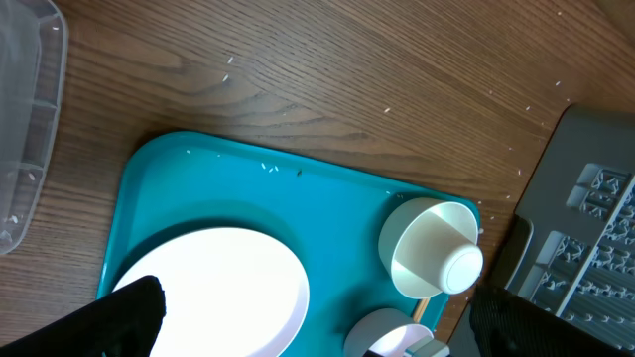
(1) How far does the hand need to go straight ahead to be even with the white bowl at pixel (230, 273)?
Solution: 16.5 cm.
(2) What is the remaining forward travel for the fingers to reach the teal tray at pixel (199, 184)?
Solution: Looks like 17.6 cm.
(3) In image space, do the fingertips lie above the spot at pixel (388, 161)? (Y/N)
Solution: N.
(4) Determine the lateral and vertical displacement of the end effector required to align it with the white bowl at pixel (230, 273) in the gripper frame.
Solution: Shift 8.4 cm to the left and 14.3 cm down.
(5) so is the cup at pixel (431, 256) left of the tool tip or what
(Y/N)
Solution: N.
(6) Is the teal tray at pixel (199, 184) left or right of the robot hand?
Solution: Left!
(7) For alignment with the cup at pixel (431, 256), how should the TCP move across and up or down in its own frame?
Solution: In the tool frame, pointing the fingers straight at the cup at pixel (431, 256) calls for a shift of 11.1 cm to the right and 13.5 cm down.
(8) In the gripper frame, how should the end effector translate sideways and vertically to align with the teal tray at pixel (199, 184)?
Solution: The sideways and vertical offset from the gripper's axis to the teal tray at pixel (199, 184) is 10.2 cm to the left and 5.4 cm down.
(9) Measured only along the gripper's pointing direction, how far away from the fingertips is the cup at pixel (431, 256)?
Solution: I'd say 18.1 cm.
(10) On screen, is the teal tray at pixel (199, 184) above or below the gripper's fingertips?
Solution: The teal tray at pixel (199, 184) appears above the gripper's fingertips in the picture.
